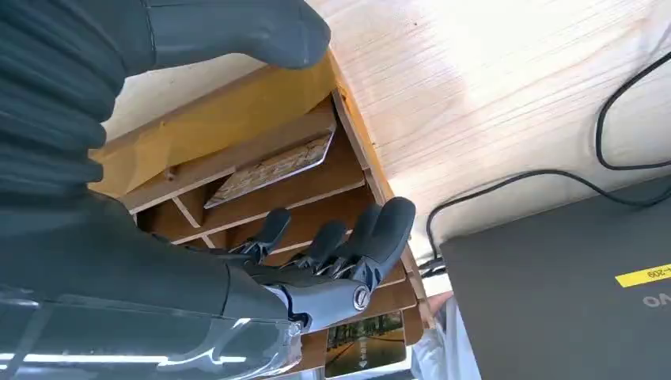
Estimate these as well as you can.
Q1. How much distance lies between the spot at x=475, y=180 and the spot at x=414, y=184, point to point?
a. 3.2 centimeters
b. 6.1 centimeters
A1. b.

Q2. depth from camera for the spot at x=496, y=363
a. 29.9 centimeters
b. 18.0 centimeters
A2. a.

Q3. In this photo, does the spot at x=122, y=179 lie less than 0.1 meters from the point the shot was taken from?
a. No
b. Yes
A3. a.

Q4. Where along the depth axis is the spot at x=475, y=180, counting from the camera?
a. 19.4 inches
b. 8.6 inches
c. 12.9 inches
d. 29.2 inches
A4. c.

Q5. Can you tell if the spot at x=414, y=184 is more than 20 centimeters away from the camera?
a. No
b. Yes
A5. b.

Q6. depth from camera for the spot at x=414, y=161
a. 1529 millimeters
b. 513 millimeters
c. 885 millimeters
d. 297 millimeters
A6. d.

